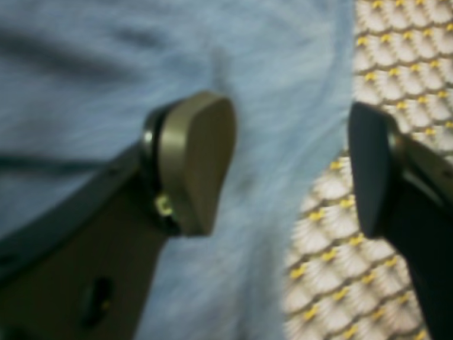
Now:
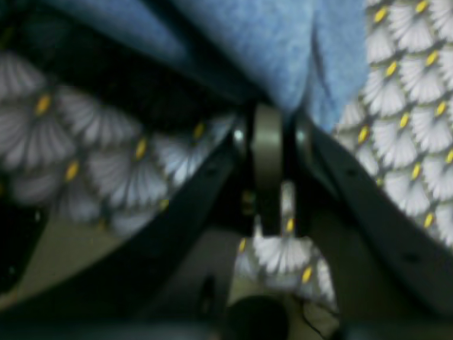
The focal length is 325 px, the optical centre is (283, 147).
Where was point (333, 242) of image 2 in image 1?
on the gripper
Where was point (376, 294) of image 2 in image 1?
on the gripper
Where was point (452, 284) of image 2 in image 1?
on the gripper
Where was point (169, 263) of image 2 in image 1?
on the gripper
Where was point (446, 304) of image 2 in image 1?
on the gripper
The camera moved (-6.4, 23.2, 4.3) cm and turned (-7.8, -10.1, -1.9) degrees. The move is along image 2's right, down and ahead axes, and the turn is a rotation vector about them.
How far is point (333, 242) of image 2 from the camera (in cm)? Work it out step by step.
In image 1: it moves with the camera, so can't triangulate
Depth: about 8.3 cm
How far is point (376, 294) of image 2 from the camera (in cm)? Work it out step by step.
In image 1: it moves with the camera, so can't triangulate
Depth: about 6.2 cm
